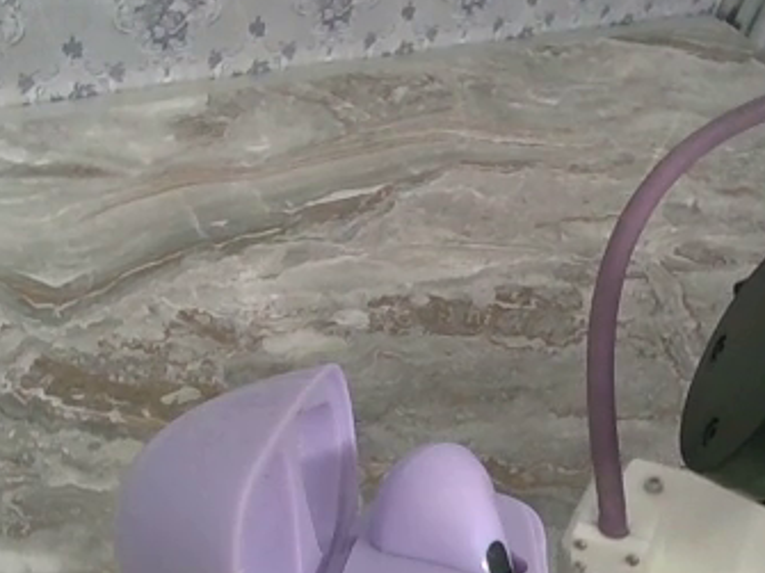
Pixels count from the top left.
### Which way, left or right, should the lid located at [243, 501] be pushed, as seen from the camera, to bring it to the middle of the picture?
Right

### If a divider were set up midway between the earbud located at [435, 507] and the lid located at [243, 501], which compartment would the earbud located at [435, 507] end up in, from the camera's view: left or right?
Right

